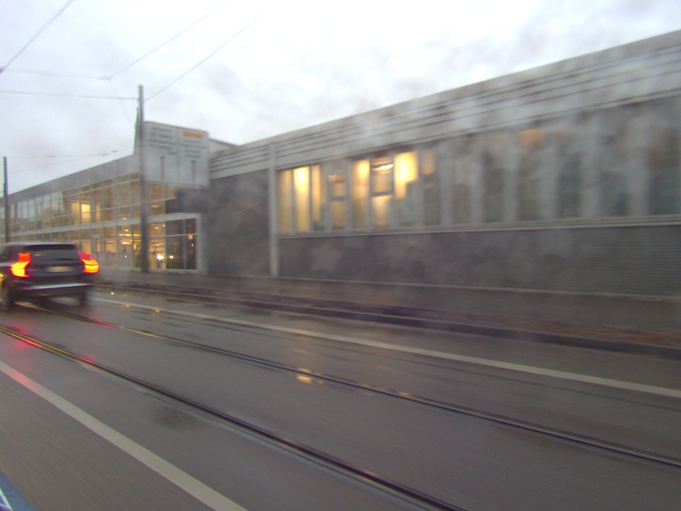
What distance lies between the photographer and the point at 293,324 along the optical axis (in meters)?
19.0

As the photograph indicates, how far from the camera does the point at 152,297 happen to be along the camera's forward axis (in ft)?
51.5

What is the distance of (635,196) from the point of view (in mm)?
10657

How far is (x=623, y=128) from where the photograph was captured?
10.8m

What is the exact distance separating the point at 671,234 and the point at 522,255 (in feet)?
11.3

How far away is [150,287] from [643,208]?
17078 millimetres

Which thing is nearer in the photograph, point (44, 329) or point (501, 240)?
point (44, 329)

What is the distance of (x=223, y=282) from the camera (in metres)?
19.5

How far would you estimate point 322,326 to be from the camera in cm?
1784

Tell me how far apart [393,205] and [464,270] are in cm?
329

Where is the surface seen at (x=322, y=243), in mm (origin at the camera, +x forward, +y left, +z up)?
(17891, 699, 466)

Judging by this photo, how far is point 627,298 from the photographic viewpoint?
1078 centimetres

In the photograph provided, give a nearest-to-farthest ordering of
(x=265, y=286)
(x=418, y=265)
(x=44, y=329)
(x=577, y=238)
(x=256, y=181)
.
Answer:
1. (x=44, y=329)
2. (x=577, y=238)
3. (x=418, y=265)
4. (x=265, y=286)
5. (x=256, y=181)

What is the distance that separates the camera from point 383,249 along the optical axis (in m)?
15.8

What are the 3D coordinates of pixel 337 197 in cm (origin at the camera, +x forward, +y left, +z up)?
(1736, 11, 213)

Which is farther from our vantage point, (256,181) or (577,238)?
(256,181)

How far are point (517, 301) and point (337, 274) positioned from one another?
720cm

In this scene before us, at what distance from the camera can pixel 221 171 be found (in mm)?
22474

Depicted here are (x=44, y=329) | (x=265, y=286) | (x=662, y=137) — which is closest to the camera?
(x=44, y=329)

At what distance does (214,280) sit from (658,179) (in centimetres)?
1694

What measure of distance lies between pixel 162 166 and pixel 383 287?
11.8m

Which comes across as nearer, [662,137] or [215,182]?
[662,137]

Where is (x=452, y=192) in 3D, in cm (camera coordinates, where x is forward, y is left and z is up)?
(1400, -343, 187)
